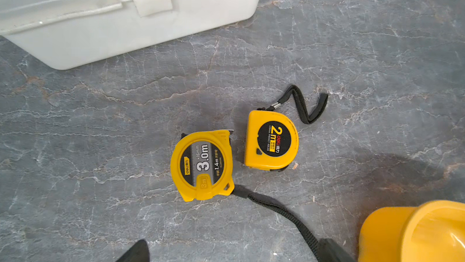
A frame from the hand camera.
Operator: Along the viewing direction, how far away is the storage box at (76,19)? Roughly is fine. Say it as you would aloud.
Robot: sixteen centimetres
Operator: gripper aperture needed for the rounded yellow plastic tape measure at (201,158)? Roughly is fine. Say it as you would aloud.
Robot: six centimetres
